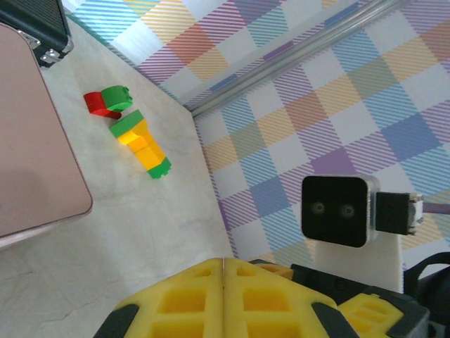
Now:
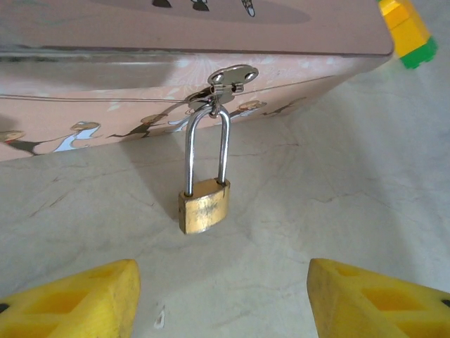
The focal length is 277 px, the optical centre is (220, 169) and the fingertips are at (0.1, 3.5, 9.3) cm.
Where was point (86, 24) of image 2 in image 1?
out of view
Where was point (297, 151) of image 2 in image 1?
[30, 279]
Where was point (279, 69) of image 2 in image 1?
out of view
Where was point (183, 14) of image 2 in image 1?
out of view
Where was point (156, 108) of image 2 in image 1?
out of view
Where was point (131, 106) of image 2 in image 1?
out of view
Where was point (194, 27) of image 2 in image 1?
out of view
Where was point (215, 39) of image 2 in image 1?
out of view
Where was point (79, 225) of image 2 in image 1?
out of view
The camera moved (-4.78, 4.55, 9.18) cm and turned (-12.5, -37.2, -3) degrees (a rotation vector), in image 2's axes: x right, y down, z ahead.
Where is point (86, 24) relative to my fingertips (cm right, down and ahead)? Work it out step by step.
Match in image 1: out of view, so can't triangulate
Depth ~ 7.3 cm
Right of the camera = (x - centre x) * depth / focal length = (86 - 220) * 7.3 / 277 = -3.5 cm
Down from the camera = (y - centre y) * depth / focal length = (24 - 169) * 7.3 / 277 = -3.8 cm
From the fingertips = (right, down, depth) - fingertips = (-3.5, -3.8, 7.3) - (0.1, 3.5, 9.3) = (-3.6, -7.3, -2.0) cm
Between the fingers? no
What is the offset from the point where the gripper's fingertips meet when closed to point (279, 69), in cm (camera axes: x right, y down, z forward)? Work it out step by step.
Match in image 1: out of view, so can't triangulate
Depth ~ 12.0 cm
Right of the camera = (x - centre x) * depth / focal length = (279 - 220) * 12.0 / 277 = 2.6 cm
Down from the camera = (y - centre y) * depth / focal length = (69 - 169) * 12.0 / 277 = -4.3 cm
From the fingertips = (right, down, depth) - fingertips = (2.6, -4.3, 12.0) - (0.1, 3.5, 9.3) = (2.5, -7.8, 2.7) cm
Between the fingers? no
